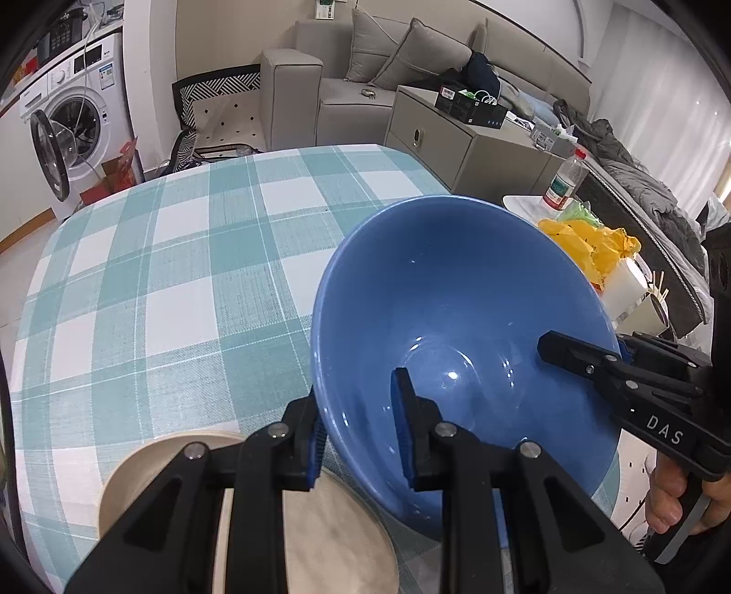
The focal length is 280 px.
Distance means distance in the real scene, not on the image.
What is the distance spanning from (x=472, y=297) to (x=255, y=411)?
0.586ft

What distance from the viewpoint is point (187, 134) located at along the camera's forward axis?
122.5cm

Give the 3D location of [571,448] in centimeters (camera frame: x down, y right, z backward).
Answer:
(8.2, 11.7, -10.9)

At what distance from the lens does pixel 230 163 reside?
0.375 m

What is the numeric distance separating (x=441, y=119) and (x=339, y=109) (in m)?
0.496

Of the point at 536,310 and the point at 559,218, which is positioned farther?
the point at 559,218

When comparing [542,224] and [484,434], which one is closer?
[484,434]

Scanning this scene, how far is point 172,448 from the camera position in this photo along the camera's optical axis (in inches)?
5.07

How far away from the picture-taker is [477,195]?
724 mm

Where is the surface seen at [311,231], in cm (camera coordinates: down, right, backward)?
(-8.3, -5.9, -31.0)

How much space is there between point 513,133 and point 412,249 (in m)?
0.844

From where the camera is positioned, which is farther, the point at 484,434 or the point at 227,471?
the point at 484,434

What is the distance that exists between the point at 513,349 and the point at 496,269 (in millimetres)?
56

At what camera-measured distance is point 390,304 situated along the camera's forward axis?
0.152 m

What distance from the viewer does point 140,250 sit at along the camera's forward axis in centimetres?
25.6

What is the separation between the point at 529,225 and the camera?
0.145 meters

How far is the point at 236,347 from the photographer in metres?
0.219
